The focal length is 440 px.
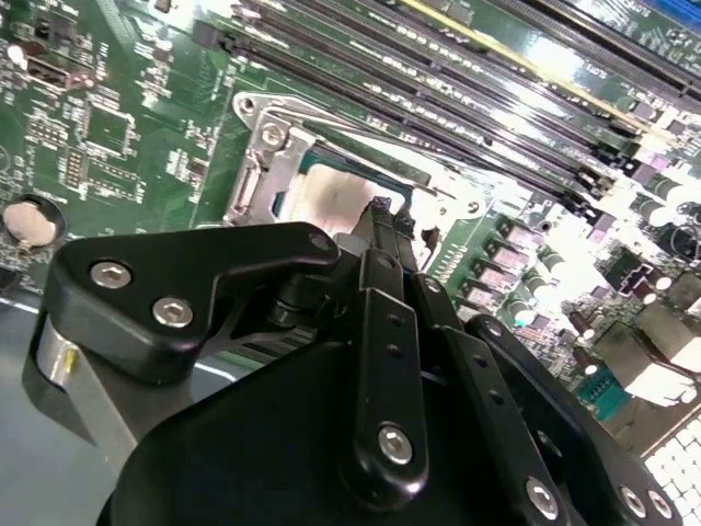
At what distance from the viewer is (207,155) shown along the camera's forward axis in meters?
0.164

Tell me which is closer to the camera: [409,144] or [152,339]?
[152,339]

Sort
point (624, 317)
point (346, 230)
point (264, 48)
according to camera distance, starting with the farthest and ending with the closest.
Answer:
point (624, 317) > point (346, 230) > point (264, 48)

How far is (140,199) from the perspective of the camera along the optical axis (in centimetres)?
17.4

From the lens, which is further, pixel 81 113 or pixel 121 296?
pixel 81 113

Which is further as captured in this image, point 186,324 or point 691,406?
point 691,406

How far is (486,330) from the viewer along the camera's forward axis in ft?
0.381

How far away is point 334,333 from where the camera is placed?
0.099 metres

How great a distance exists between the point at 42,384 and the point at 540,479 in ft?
0.285

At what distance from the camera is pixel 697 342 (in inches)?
6.66

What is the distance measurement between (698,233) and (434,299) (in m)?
0.133

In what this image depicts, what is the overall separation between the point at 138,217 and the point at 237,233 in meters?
0.100

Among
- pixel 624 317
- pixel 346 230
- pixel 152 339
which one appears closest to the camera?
pixel 152 339

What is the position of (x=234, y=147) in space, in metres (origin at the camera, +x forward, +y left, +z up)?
(0.163, 0.043, 0.043)

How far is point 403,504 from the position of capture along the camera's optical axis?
60 mm

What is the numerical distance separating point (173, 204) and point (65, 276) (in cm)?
11.3

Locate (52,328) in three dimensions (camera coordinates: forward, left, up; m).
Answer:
(0.071, 0.049, -0.011)

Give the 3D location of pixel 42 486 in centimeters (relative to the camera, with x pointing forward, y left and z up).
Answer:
(21.3, 15.2, -11.2)

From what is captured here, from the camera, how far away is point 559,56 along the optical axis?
145 mm

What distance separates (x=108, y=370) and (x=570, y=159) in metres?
0.161

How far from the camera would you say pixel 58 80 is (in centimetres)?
14.1

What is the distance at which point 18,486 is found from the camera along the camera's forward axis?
0.694 ft
